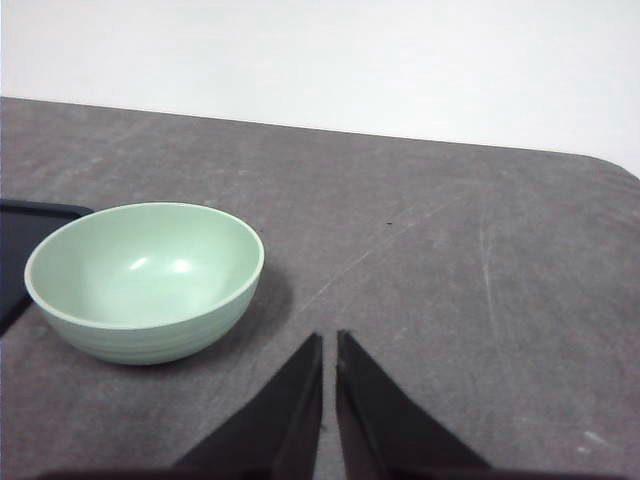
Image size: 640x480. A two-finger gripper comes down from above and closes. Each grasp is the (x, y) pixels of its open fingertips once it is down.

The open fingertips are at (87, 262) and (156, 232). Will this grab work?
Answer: No

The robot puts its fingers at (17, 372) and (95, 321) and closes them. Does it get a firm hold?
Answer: Yes

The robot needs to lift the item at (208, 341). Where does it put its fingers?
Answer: [[0, 327], [104, 300]]

